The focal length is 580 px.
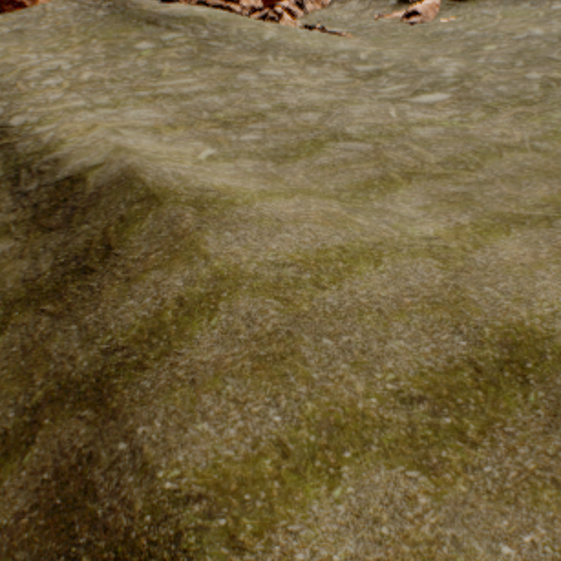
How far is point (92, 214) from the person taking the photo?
1282 cm

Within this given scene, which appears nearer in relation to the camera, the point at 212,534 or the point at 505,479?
the point at 212,534

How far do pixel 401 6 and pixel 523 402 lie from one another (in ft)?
113

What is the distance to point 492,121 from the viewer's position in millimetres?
17605

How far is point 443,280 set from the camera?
9833mm

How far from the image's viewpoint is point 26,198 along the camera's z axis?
14.9 meters

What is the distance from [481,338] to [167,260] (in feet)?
18.3

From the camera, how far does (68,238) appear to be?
1255 centimetres

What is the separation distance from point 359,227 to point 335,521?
6.26 metres

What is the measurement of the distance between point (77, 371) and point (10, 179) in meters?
8.68

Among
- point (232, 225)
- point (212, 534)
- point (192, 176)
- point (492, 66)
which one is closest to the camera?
point (212, 534)

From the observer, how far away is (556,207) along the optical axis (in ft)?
39.5

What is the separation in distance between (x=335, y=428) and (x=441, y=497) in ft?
4.93

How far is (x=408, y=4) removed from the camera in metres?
35.5

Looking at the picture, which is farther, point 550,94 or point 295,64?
point 295,64

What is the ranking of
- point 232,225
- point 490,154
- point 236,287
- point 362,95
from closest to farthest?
point 236,287, point 232,225, point 490,154, point 362,95

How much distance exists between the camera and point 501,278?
981 cm

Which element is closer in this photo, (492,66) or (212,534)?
(212,534)

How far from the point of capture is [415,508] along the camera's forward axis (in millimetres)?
6723

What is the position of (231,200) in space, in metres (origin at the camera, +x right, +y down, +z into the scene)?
(-0.97, -1.72, 12.27)

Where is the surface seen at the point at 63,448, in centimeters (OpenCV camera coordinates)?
(-281, 217, 829)

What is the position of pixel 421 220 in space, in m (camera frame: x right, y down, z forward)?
(3.01, -1.30, 12.07)

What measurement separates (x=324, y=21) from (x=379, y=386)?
114ft
